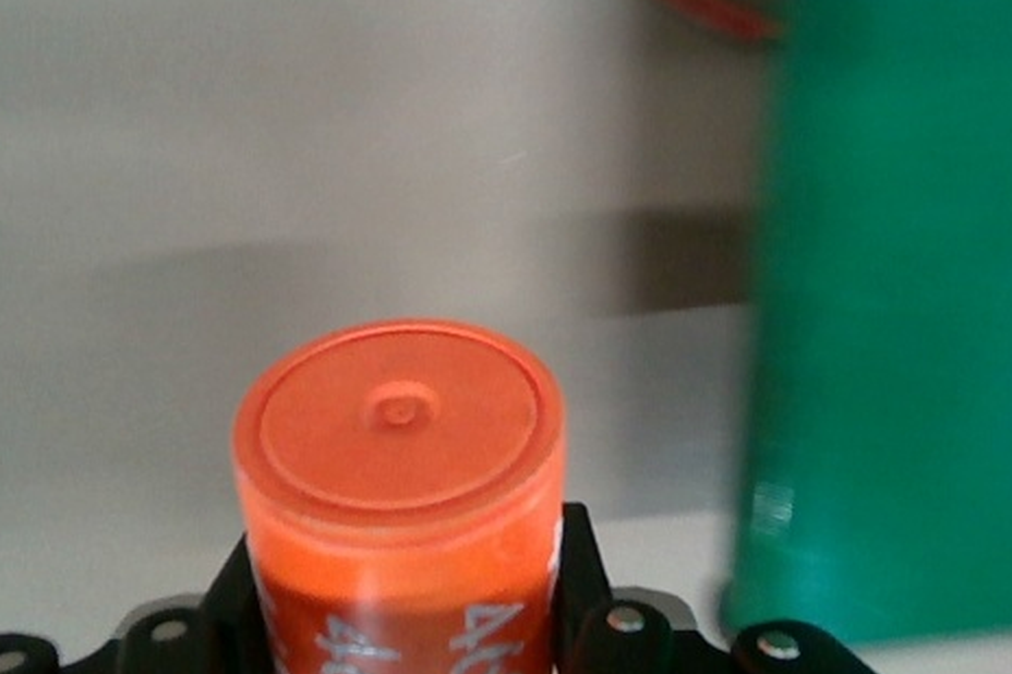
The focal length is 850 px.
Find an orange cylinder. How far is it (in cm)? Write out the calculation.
Position in the image: (398, 448)
Edges: (247, 532), (559, 532)
Apparent size = 559 - 247 = 312 px
Real size ≈ 4.3 cm
Distance = focal length * real size / apparent size = 850 * 4.3 / 312 = 11.7 cm
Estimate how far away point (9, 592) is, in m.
0.244
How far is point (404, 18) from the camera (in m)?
0.191
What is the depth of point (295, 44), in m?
0.191
